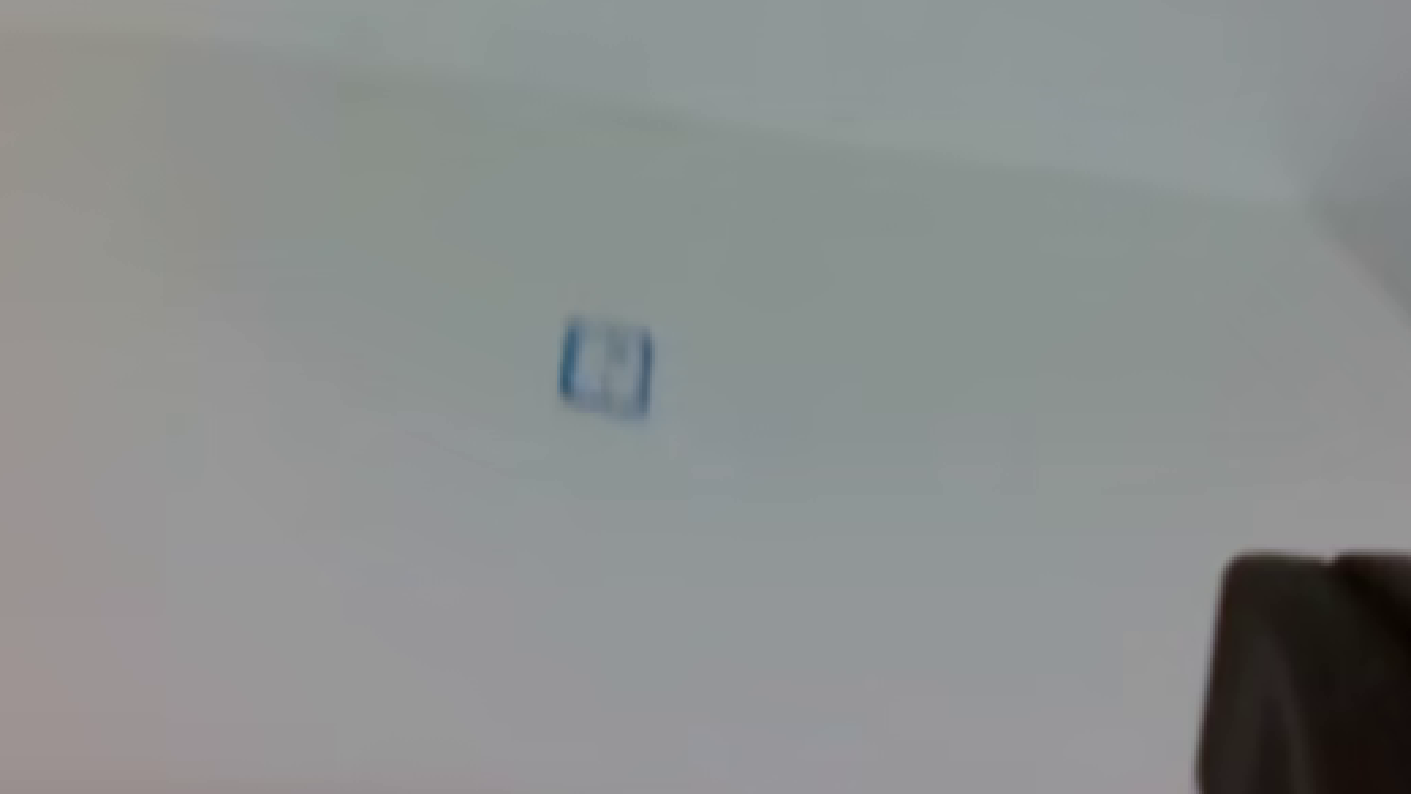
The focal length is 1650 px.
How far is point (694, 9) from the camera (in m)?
0.615
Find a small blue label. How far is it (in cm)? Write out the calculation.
Pixel: (607, 357)
Opposite edges: (561, 365), (650, 374)
Apparent size = sqrt((650 - 561)^2 + (374 - 365)^2) = 89 px
True size ≈ 2.7 cm
Distance = focal length * true size / apparent size = 1650 * 2.7 / 89 = 50.1 cm
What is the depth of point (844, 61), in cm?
63.6
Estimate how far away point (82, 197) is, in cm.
49.9
